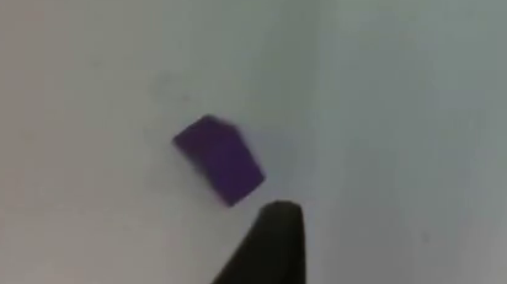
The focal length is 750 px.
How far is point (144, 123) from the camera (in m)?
0.478
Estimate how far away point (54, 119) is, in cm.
47.2
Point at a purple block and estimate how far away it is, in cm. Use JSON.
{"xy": [218, 159], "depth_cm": 44.1}
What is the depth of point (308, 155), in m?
0.480
